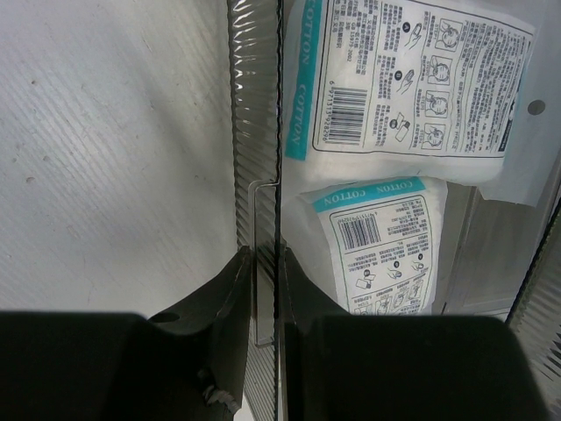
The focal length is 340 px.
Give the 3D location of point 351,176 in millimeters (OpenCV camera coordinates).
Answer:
(29, -16, 139)

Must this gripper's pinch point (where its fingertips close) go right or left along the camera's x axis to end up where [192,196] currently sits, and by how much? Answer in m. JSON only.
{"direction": "left", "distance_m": 0.039}

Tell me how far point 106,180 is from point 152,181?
0.82 inches

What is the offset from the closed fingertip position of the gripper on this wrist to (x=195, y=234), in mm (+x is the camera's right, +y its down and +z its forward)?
(-40, -6, 37)

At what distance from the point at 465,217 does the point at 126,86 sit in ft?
0.705

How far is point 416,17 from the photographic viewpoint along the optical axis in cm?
11.8

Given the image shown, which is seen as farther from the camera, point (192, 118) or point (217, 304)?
point (192, 118)

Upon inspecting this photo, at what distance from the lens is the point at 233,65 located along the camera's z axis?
0.496 ft

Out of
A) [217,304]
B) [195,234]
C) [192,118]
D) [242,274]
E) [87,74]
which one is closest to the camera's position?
[217,304]

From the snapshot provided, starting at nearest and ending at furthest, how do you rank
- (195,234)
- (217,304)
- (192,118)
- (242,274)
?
(217,304)
(242,274)
(192,118)
(195,234)

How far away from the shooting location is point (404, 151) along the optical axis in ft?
0.450

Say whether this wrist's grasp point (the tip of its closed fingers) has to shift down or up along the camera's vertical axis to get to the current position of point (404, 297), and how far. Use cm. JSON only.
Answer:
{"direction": "down", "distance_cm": 2.2}

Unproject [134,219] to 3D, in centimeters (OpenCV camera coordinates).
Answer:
(-7.4, 0.2, 17.3)

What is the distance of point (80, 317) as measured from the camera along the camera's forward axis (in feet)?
0.110

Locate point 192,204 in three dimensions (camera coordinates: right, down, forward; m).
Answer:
(-0.046, -0.006, 0.179)

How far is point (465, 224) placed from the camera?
229mm

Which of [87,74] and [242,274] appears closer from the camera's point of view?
[242,274]

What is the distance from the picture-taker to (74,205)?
0.527ft

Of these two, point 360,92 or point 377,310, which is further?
point 377,310

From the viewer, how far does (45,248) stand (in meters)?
0.164

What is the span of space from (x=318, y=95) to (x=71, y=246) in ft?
0.452

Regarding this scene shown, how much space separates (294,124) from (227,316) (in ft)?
0.271

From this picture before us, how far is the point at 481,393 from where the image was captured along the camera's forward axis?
2.9cm

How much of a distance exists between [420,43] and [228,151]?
97 millimetres

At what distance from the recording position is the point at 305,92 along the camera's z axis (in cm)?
12.5

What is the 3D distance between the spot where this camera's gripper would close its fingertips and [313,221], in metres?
0.025

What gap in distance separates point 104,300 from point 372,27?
18.1 centimetres
